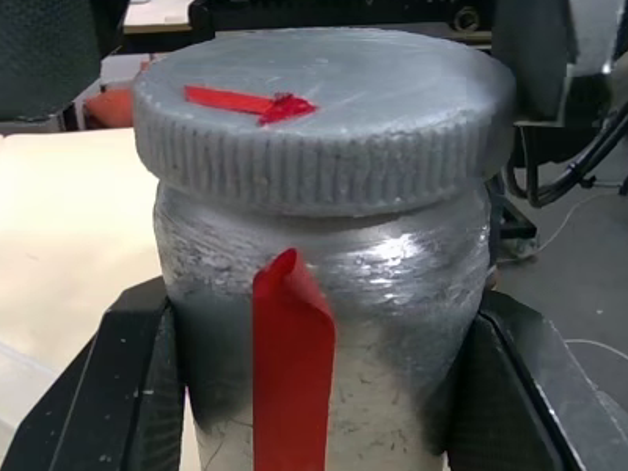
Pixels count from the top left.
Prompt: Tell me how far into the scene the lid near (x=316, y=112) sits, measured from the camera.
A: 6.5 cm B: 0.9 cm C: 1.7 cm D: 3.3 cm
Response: A: 6.5 cm

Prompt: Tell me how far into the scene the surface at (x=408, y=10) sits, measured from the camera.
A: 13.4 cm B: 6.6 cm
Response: A: 13.4 cm

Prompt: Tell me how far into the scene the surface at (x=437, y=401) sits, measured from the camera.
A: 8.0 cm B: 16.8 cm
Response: A: 8.0 cm

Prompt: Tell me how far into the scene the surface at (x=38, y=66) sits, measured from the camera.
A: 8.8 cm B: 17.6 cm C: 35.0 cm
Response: A: 8.8 cm

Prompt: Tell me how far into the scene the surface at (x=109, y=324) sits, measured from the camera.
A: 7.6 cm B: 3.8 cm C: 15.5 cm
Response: A: 7.6 cm

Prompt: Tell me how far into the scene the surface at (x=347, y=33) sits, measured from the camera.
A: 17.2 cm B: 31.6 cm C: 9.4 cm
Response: C: 9.4 cm

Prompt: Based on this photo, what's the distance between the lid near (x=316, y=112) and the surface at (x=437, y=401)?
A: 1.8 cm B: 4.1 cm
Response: B: 4.1 cm

